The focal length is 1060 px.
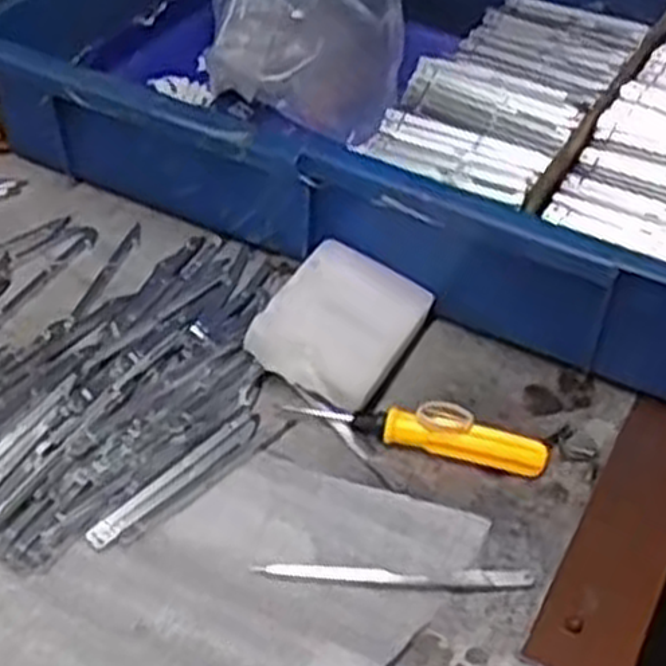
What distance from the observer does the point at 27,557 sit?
1.279 feet

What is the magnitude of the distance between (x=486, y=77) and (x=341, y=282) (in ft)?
0.538

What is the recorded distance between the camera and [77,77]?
1.691 ft

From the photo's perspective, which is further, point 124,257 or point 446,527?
point 124,257

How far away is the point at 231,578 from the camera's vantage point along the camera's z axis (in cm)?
39.1

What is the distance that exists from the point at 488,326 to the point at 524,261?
0.055 m

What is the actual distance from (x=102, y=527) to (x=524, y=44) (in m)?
0.375

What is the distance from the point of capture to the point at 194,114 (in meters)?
0.494

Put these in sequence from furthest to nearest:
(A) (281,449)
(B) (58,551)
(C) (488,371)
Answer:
1. (C) (488,371)
2. (A) (281,449)
3. (B) (58,551)

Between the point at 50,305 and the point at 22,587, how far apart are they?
16.1 cm

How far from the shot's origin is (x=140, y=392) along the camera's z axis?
1.459ft

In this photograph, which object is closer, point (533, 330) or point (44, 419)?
point (44, 419)

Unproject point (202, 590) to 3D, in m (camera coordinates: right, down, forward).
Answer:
(-0.048, 0.095, 0.385)

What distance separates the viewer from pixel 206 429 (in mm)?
443

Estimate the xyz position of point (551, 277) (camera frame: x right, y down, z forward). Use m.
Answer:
(0.092, -0.023, 0.449)

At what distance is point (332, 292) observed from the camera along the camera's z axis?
0.478 meters

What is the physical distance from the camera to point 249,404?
0.461m

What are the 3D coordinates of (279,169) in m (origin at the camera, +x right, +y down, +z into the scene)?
(-0.024, -0.074, 0.487)

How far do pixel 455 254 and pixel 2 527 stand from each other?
222 mm

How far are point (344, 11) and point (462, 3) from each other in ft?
0.295

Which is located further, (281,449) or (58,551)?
(281,449)

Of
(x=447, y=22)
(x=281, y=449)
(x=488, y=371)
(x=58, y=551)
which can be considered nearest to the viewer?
(x=58, y=551)

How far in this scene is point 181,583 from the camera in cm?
38.7
